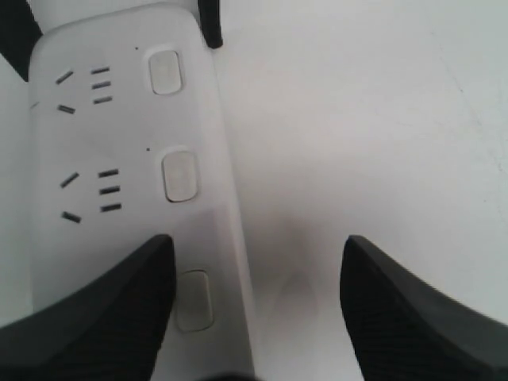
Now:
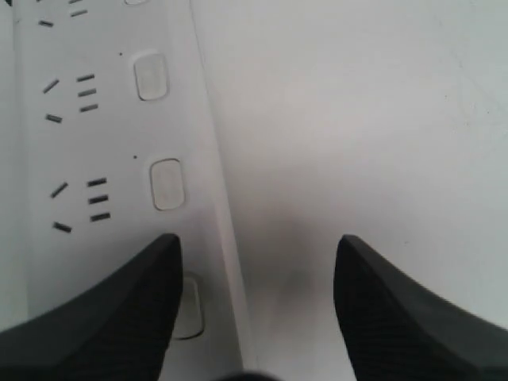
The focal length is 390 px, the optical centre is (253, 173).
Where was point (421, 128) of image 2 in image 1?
[459, 243]
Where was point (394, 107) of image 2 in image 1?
[430, 218]
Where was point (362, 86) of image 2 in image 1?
[396, 194]
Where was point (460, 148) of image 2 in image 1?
[499, 267]
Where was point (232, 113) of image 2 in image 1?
[260, 213]
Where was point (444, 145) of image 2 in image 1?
[482, 263]
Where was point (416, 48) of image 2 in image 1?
[451, 157]
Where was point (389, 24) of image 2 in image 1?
[423, 129]
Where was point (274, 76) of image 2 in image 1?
[304, 176]
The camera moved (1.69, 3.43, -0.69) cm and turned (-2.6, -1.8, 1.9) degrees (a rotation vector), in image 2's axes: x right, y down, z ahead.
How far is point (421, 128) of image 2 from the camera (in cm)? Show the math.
Match in image 1: (459, 243)
Lens distortion: small
Without the rotation = (459, 243) rotated by (2.6, 1.8, -1.9) degrees = (475, 219)
Disparity in y = 219 − 128 = 91 px
Pixels from centre = 219 − 173 = 46 px
Depth = (focal length × move down − pixels from centre × move ahead) / disparity = (390 × 3.43 − 46 × (-0.69)) / 91 = (1337.7 − (-31.74)) / 91 = 1369.44 / 91 = 15.0 cm
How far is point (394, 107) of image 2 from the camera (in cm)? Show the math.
Match in image 1: (430, 218)
Lens distortion: small
Without the rotation = (430, 218) rotated by (2.6, 1.8, -1.9) degrees = (445, 195)
Disparity in y = 195 − 107 = 88 px
Pixels from centre = 195 − 173 = 22 px
Depth = (focal length × move down − pixels from centre × move ahead) / disparity = (390 × 3.43 − 22 × (-0.69)) / 88 = (1337.7 − (-15.18)) / 88 = 1352.88 / 88 = 15.4 cm
